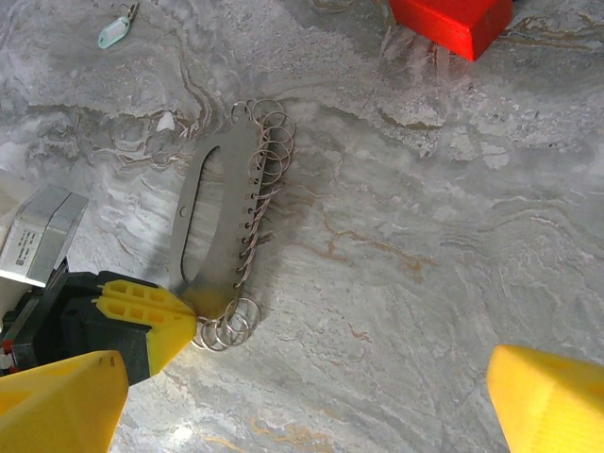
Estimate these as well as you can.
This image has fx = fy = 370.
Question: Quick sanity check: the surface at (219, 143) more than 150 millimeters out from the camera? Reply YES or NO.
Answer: YES

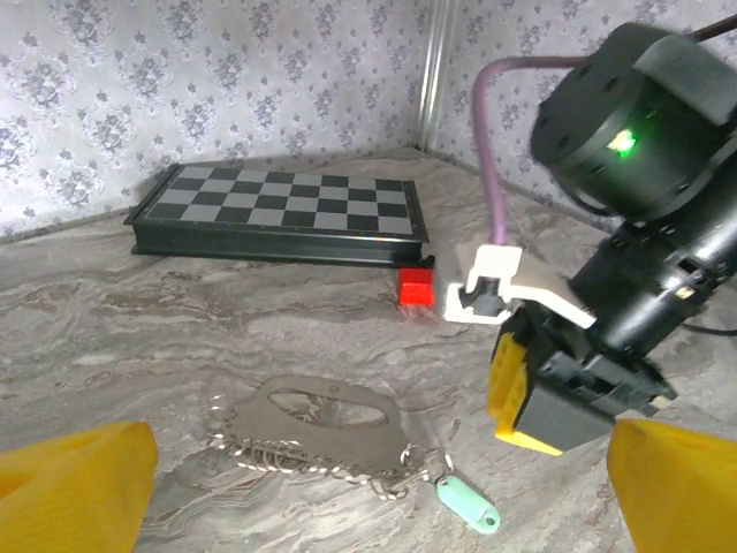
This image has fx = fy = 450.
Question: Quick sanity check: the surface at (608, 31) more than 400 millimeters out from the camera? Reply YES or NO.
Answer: YES

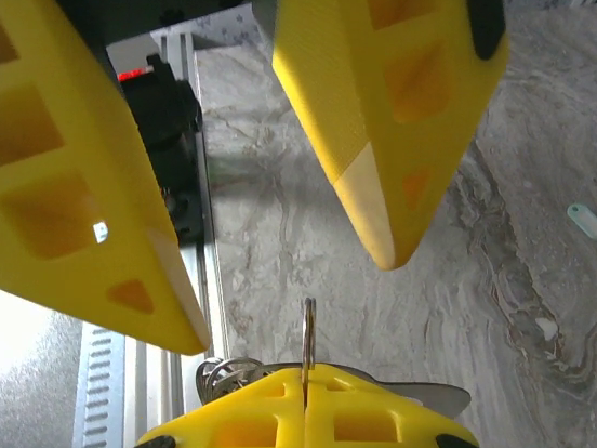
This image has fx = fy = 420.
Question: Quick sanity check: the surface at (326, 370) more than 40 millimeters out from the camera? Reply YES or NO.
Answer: YES

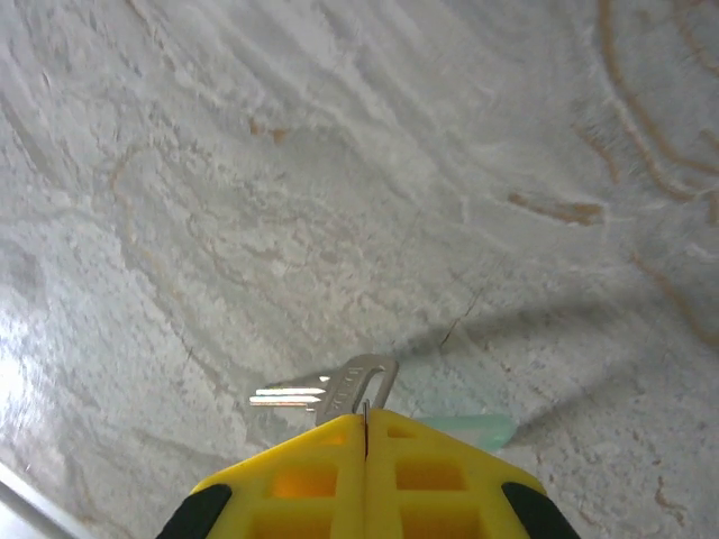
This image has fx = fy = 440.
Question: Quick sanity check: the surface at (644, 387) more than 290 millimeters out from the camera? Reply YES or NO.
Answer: NO

